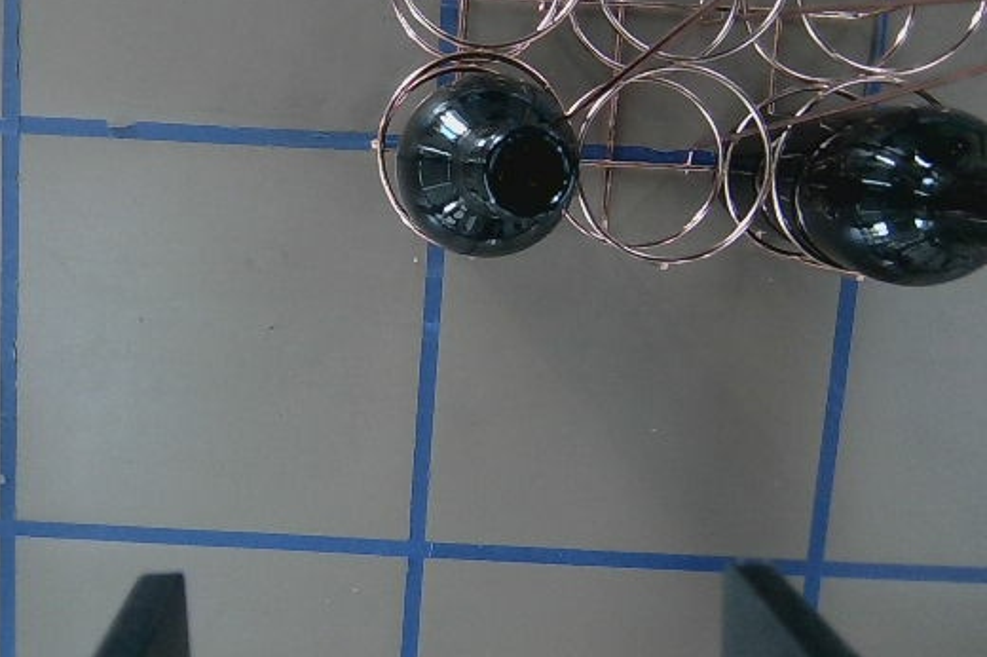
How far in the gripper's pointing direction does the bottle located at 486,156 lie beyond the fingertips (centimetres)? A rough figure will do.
The bottle located at 486,156: 9 centimetres.
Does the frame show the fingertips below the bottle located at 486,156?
Yes.
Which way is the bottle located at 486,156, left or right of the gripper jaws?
For the bottle located at 486,156, it's right.
